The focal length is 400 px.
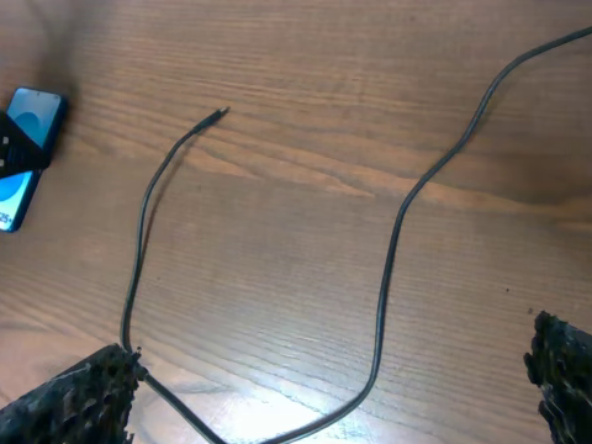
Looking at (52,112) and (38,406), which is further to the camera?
(52,112)

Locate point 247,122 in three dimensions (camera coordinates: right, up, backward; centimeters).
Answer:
(-4.5, 9.3, -37.7)

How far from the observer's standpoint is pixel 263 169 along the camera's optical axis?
0.363 meters

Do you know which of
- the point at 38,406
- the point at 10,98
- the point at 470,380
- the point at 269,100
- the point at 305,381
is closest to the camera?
the point at 38,406

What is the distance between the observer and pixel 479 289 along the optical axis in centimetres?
29.1

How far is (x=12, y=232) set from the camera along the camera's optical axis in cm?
42.9

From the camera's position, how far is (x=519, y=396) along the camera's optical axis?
27.0 cm

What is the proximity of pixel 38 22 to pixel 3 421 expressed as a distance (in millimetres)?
565

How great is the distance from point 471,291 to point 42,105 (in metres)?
0.463

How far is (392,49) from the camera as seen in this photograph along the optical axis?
350mm

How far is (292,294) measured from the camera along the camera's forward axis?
33.2 centimetres

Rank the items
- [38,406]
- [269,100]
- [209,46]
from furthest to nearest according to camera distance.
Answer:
[209,46], [269,100], [38,406]

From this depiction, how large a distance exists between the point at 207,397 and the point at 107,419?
0.271 metres

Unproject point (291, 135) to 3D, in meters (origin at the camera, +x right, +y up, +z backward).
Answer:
(-0.003, 0.078, -0.362)

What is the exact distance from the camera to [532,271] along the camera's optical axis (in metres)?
0.283

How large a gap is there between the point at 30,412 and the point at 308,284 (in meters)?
0.270

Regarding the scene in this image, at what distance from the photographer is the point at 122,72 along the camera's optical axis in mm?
434

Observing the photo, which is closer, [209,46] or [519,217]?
[519,217]

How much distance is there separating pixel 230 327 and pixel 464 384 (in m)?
0.189

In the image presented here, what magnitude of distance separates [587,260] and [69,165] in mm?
478

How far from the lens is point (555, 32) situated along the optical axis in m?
0.312

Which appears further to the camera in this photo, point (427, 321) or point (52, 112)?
point (52, 112)

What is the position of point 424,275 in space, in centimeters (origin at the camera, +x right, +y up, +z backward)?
(10.0, -4.1, -30.5)
